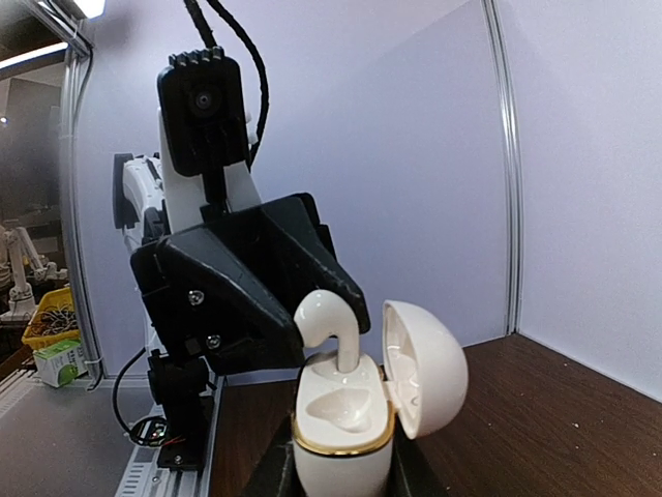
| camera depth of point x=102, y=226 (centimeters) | 60.6 |
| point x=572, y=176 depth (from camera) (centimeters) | 61.6 |
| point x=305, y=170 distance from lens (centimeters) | 68.9 |
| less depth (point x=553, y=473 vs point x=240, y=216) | point x=240, y=216 |
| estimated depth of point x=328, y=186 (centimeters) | 70.3 |
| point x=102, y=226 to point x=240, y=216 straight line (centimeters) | 62.5 |
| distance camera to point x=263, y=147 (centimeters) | 66.5 |
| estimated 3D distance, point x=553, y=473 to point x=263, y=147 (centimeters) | 72.7 |
